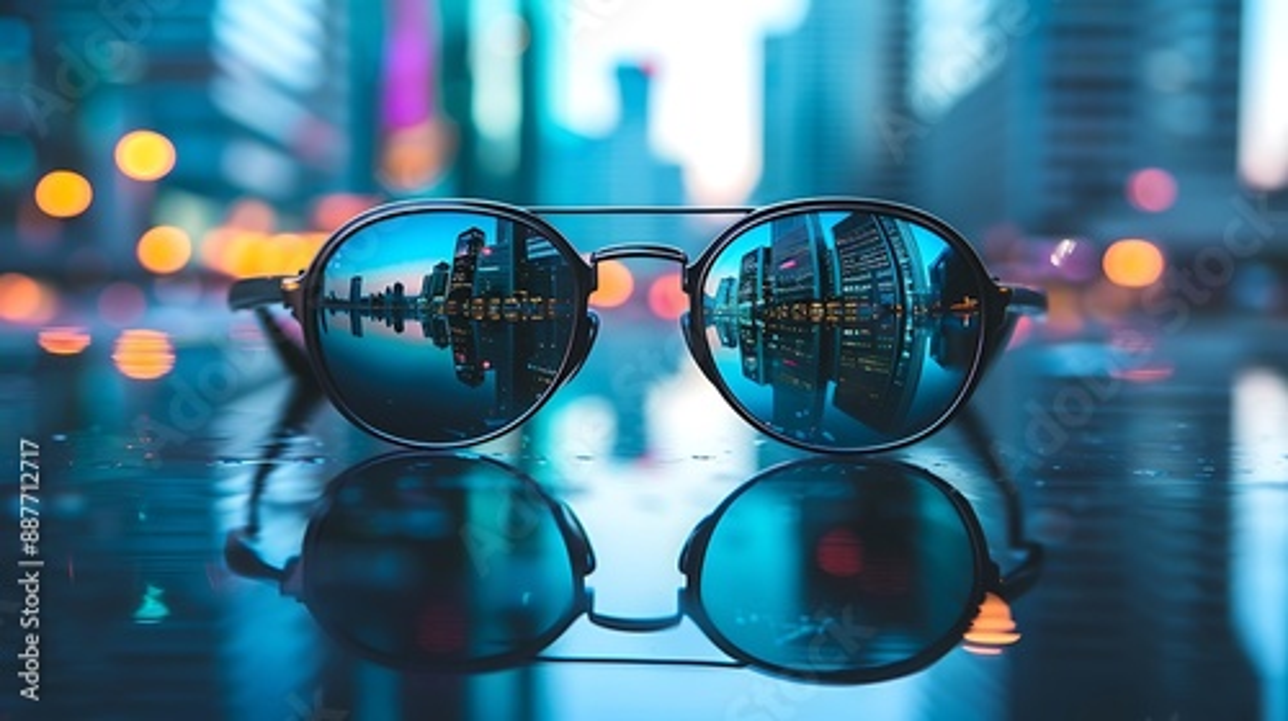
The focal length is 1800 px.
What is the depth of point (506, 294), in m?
0.328
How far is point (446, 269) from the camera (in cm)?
33.1
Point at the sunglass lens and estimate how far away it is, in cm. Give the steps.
Position in the image: (843, 325)
Edge pixels: (704, 312), (980, 341)
Apparent span = sqrt((980 - 704)^2 + (341 - 312)^2) = 278 px
Real span ≈ 5.0 cm
Depth = focal length * real span / apparent span = 1800 * 5.0 / 278 = 32.4 cm
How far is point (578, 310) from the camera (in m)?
0.331
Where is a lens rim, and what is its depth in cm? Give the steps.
Position in the image: (843, 204)
Edge pixels: (689, 302), (1003, 318)
Apparent span = sqrt((1003 - 689)^2 + (318 - 302)^2) = 314 px
Real span ≈ 5.7 cm
Depth = focal length * real span / apparent span = 1800 * 5.7 / 314 = 32.7 cm
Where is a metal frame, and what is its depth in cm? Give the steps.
Position in the image: (586, 284)
Edge pixels: (230, 299), (1041, 299)
Apparent span = 1041 - 230 = 811 px
Real span ≈ 15.0 cm
Depth = focal length * real span / apparent span = 1800 * 15.0 / 811 = 33.3 cm
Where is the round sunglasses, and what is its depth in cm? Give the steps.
Position in the image: (748, 323)
Edge pixels: (230, 299), (1034, 307)
Apparent span = sqrt((1034 - 230)^2 + (307 - 299)^2) = 804 px
Real span ≈ 14.6 cm
Depth = focal length * real span / apparent span = 1800 * 14.6 / 804 = 32.7 cm
